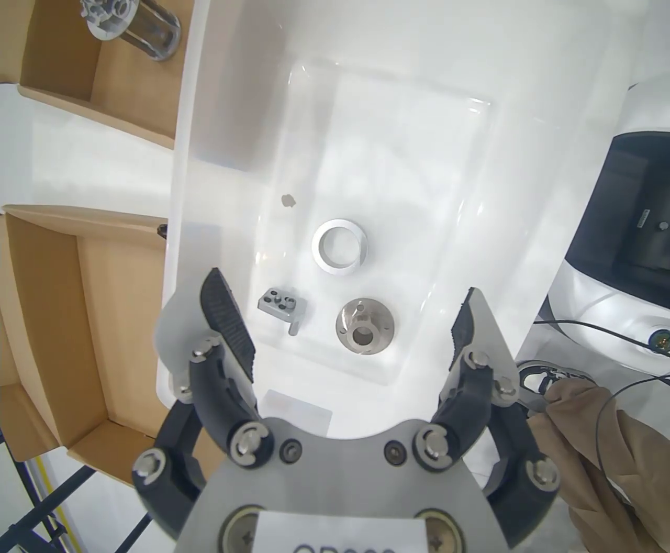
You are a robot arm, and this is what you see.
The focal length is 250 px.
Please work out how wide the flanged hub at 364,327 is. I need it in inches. 2.2 inches
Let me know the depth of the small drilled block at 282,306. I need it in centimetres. 23.6 centimetres
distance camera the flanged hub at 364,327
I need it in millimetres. 227 millimetres
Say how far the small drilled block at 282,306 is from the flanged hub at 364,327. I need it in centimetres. 7.9 centimetres
